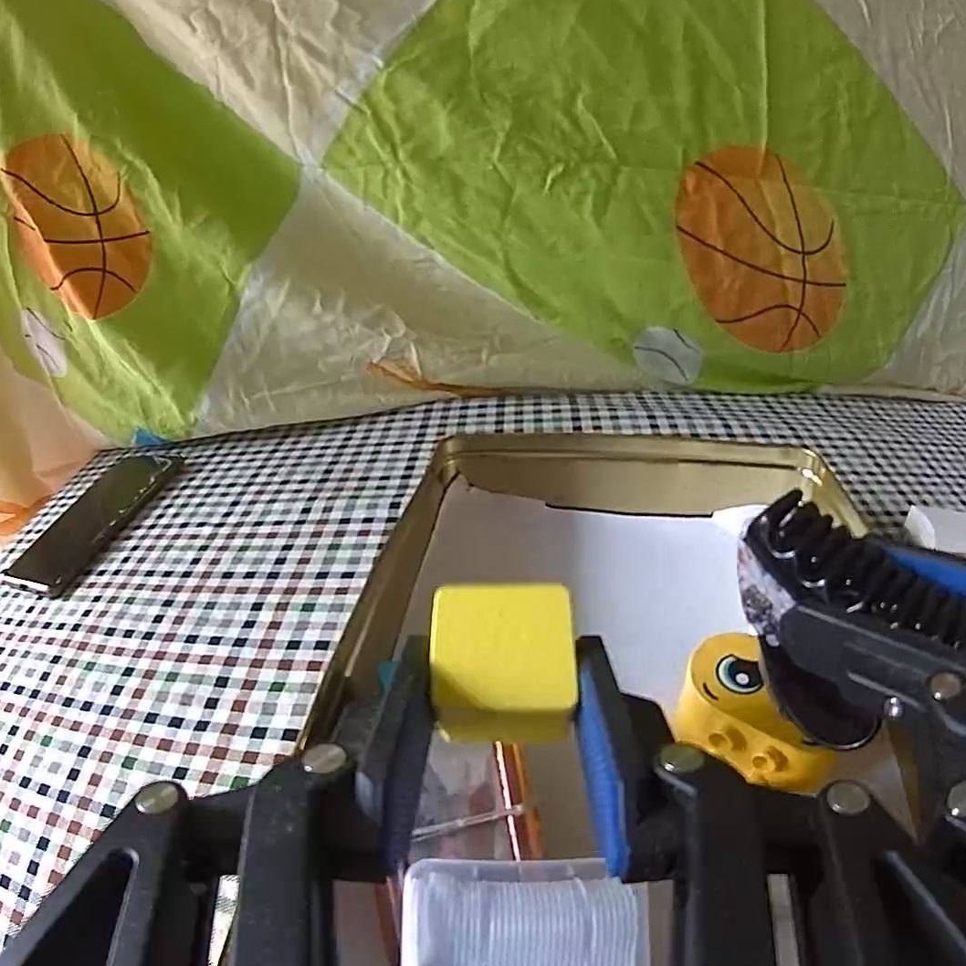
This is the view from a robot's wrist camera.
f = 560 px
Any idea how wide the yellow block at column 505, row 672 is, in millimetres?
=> Around 28 mm.
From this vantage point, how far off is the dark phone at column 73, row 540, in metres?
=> Around 0.290 m.
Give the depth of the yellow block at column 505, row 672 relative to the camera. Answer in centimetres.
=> Around 10.3 cm.
